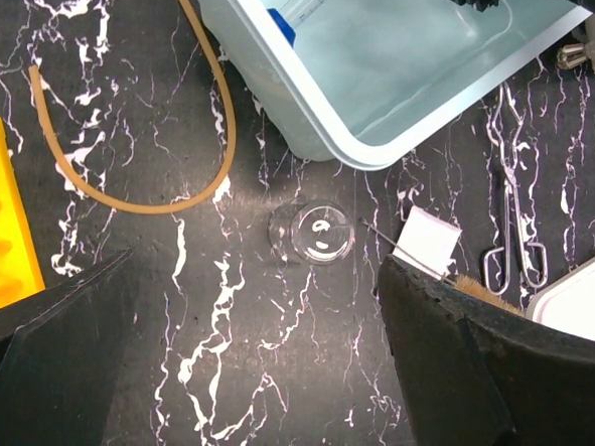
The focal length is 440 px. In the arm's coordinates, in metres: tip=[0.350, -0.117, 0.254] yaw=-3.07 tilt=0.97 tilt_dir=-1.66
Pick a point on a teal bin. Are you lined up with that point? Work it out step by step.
Teal bin: at (400, 55)
Where the gripper would land if lowered vertically: (197, 248)
Error right in the image ≈ 0.195 m
Error up in the image ≈ 0.187 m
Image right, in the arm's axes = (cos(yaw), sin(yaw)) = (cos(-3.07), sin(-3.07)) = (-0.997, -0.072)
Image up, in the arm's axes = (-sin(yaw), cos(yaw)) = (0.072, -0.997)
Move = error right × image right + error up × image up = 0.195 × (-0.997, -0.072) + 0.187 × (0.072, -0.997) = (-0.181, -0.200) m
New position = tip + move = (0.350, -0.117) + (-0.181, -0.200) = (0.169, -0.317) m
Distance to move = √((-0.181)² + (-0.200)²) = 0.270 m
Lined up (within 0.02 m)? 0.270 ≥ 0.02, so no
